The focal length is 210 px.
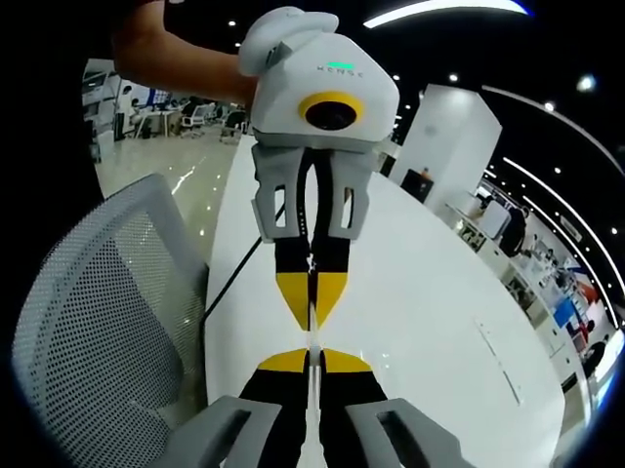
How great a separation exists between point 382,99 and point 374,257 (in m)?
0.422

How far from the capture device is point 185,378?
162mm

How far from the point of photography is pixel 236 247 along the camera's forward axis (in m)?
0.347

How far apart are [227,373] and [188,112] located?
18.629 ft

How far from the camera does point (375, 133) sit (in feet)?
0.316

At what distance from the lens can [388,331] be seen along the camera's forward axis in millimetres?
301

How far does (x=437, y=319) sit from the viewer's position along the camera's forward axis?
358 mm

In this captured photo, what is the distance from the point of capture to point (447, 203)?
2310 millimetres

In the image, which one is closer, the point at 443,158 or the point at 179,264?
the point at 179,264

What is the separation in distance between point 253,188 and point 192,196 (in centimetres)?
189.8

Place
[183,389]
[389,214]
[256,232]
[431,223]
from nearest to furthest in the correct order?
[183,389]
[256,232]
[389,214]
[431,223]

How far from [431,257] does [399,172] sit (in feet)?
8.623

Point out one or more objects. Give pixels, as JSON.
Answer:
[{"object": "bag", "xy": [312, 336]}, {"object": "mesh chair", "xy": [99, 311]}, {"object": "black cable", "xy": [234, 275]}]

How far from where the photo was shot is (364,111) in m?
0.078

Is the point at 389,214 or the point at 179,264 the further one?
the point at 389,214

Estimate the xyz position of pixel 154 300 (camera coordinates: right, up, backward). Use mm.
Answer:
(-177, -58, -177)

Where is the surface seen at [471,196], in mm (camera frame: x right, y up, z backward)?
(2014, 673, -2007)

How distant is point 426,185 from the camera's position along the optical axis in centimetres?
220.8
